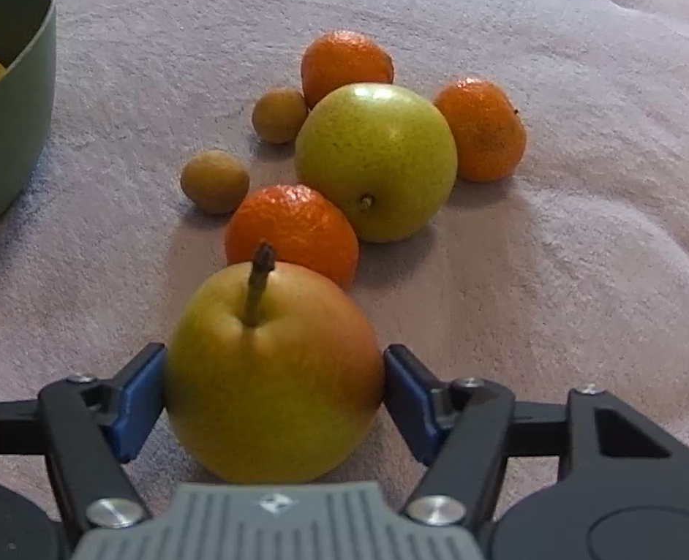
Input: What distance separates the point at <450, 346> from the camera, in centimetres? Tell me briefly.
Output: 19.7 cm from the camera.
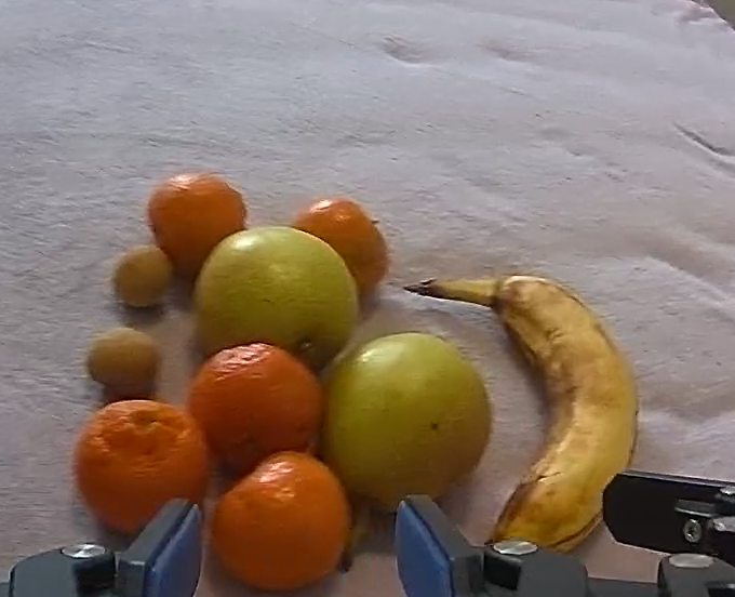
Input: What distance separates the point at <636, 0> from the camera, in centimetres? Tell me briefly.
Output: 95.4 cm from the camera.
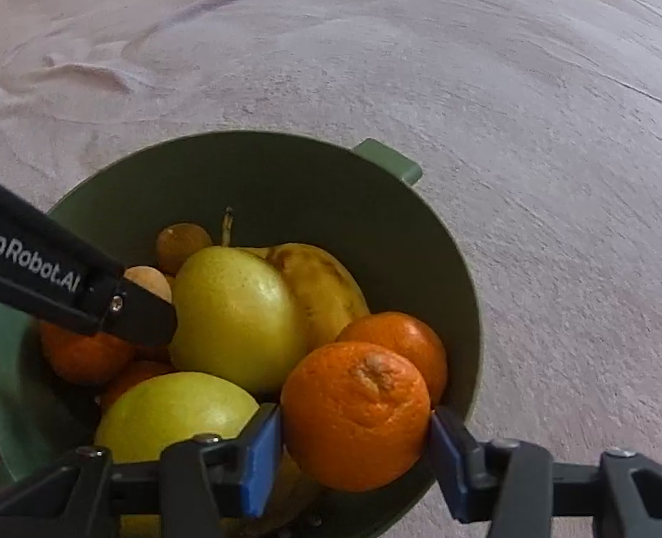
Input: What distance separates the point at <129, 131> from the camera, in centimetres? Tell me briefly.
Output: 37.7 cm from the camera.
